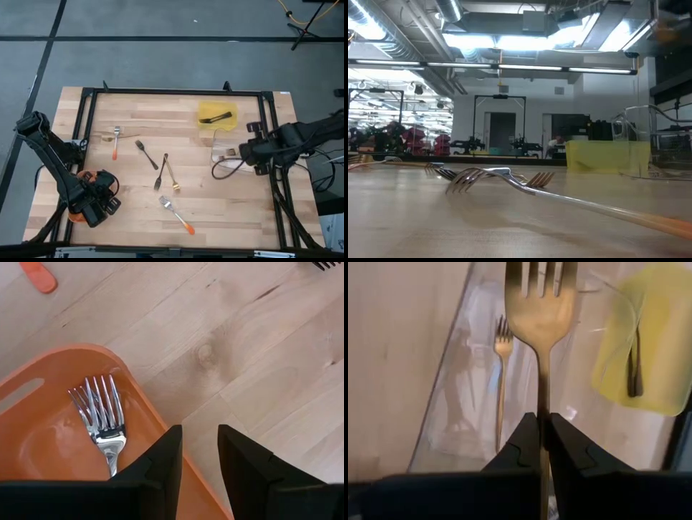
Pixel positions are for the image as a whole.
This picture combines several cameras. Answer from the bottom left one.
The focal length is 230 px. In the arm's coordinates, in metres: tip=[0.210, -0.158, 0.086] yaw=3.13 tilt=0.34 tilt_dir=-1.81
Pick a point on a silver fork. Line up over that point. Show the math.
Silver fork: at (101, 417)
Spot straight below the gripper: (179, 413)
Error right in the picture ~ -0.067 m
Error up in the picture ~ -0.002 m
Picture right, in the arm's axes = (cos(yaw), sin(yaw)) = (cos(3.13), sin(3.13)) = (-1.000, 0.012)
Picture up, in the arm's axes = (-sin(yaw), cos(yaw)) = (-0.012, -1.000)
Move = error right * picture right + error up * picture up = -0.067 * (-1.000, 0.012) + (-0.002) * (-0.012, -1.000) = (0.067, 0.001) m
Goal = tip + move = (0.210, -0.158) + (0.067, 0.001) = (0.277, -0.157) m
Length of the move = sqrt(0.067**2 + 0.001**2) = 0.067 m
Lined up before the move (within 0.02 m)? 0.067 >= 0.02, so no
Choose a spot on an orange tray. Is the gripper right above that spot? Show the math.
Orange tray: at (11, 434)
Spot straight below the gripper: (179, 413)
Error right in the picture ~ -0.136 m
Error up in the picture ~ -0.014 m
Picture right, in the arm's axes = (cos(yaw), sin(yaw)) = (cos(3.13), sin(3.13)) = (-1.000, 0.012)
Picture up, in the arm's axes = (-sin(yaw), cos(yaw)) = (-0.012, -1.000)
Move = error right * picture right + error up * picture up = -0.136 * (-1.000, 0.012) + (-0.014) * (-0.012, -1.000) = (0.136, 0.012) m
Goal = tip + move = (0.210, -0.158) + (0.136, 0.012) = (0.346, -0.146) m
Length of the move = sqrt(0.136**2 + 0.012**2) = 0.137 m
Lined up (within 0.02 m)? 0.137 >= 0.02, so no
